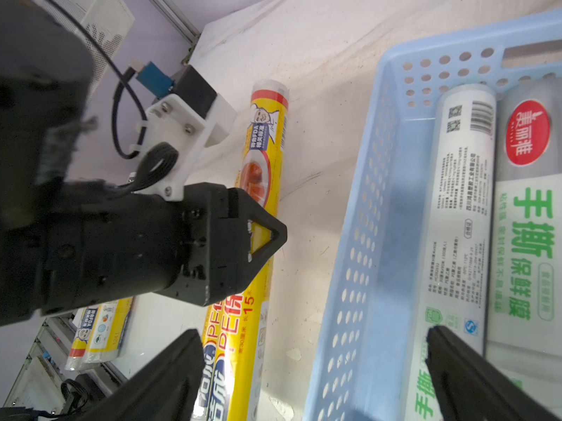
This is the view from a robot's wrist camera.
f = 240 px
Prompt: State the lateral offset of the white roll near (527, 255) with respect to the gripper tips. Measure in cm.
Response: 14.0cm right

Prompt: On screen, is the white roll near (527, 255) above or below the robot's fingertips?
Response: above

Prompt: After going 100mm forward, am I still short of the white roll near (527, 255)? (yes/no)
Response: no

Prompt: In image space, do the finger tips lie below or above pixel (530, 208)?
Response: below

